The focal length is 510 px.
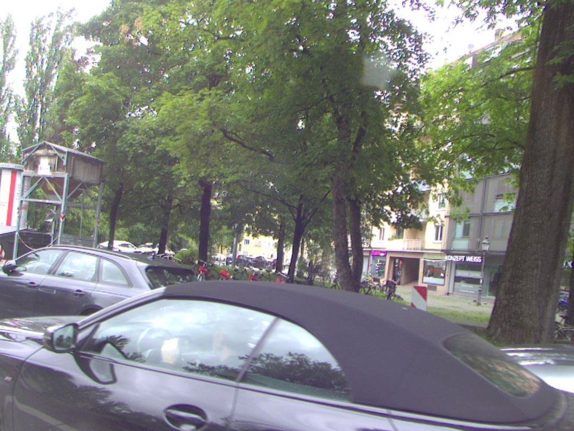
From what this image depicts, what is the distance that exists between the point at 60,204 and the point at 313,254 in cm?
1643

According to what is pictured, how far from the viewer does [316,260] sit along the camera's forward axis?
1252 inches

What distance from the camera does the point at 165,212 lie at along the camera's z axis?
3026cm

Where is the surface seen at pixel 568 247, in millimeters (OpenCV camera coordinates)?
(4976, 574, 9526)

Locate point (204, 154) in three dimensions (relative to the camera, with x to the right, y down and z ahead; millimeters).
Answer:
(-2151, -1488, 13262)

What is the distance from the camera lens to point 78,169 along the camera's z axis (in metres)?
18.1

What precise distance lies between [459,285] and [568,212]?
34.8 metres

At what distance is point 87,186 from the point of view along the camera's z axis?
18710 mm

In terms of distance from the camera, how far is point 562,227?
30.5 feet

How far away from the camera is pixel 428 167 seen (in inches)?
533

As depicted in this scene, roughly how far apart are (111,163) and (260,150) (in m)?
11.7

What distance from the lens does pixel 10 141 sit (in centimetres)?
6711

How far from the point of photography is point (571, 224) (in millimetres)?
9520

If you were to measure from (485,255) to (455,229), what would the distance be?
3.59 meters

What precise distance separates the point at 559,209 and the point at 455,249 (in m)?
33.6

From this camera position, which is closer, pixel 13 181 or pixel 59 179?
pixel 59 179

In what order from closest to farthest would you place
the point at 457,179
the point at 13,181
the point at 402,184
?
the point at 402,184 < the point at 457,179 < the point at 13,181

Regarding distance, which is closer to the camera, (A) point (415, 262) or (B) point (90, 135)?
(B) point (90, 135)

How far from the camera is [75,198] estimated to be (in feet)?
61.8

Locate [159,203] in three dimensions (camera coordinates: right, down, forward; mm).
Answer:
(-7958, -686, 31783)

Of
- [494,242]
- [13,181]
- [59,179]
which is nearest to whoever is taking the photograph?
[59,179]

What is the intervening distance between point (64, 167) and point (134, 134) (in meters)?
2.91

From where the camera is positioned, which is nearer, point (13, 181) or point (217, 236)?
point (13, 181)
